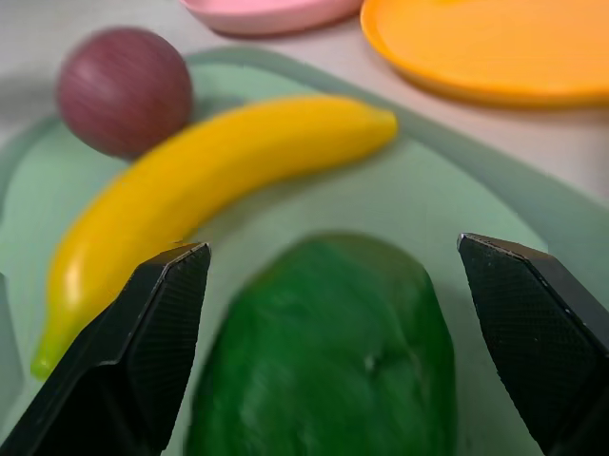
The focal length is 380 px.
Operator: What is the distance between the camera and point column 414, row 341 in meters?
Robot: Around 0.078 m
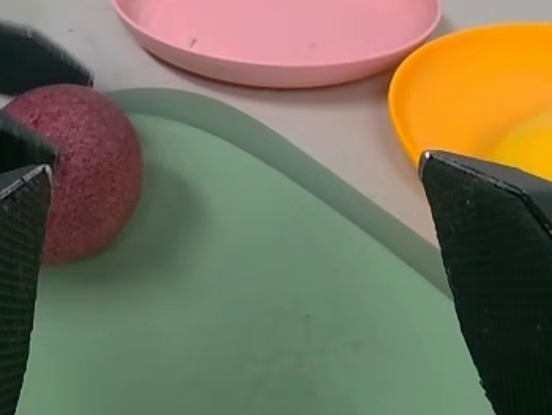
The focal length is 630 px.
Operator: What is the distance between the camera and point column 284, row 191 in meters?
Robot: Around 0.255 m
